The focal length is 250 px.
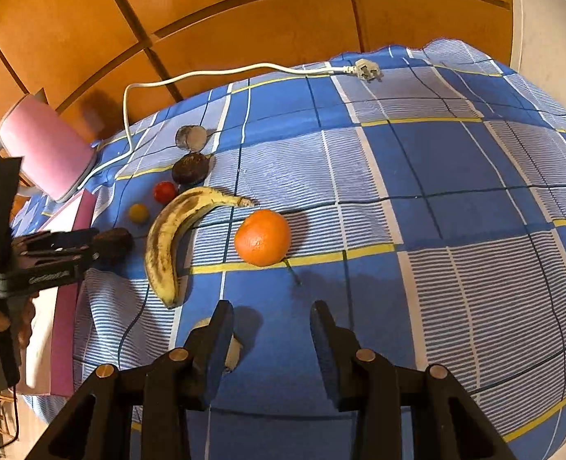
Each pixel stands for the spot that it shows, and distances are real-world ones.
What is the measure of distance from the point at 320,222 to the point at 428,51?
0.442m

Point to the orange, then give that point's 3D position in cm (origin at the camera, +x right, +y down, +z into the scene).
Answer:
[262,237], at (-1.3, 0.5, 16.7)

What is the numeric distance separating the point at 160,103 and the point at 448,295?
58.1cm

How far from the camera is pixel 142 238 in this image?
24.1cm

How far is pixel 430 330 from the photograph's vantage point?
0.130 meters

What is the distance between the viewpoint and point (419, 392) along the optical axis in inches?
2.40

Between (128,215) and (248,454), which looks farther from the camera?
(128,215)

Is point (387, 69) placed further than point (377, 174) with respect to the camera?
Yes

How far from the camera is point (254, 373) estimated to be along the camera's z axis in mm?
143

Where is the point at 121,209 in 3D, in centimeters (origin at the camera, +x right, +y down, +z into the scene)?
(-21.2, -2.9, 28.1)

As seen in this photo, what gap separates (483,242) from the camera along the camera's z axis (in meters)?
0.150

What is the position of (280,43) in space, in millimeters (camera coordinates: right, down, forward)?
(1, -338, 365)

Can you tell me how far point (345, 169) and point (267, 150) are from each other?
0.092 m

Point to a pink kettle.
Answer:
[45,154]

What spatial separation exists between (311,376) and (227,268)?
10.5 cm

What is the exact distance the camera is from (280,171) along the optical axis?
9.63 inches

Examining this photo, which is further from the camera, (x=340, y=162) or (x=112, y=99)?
(x=112, y=99)

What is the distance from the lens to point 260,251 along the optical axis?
0.550 feet

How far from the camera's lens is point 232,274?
0.628ft
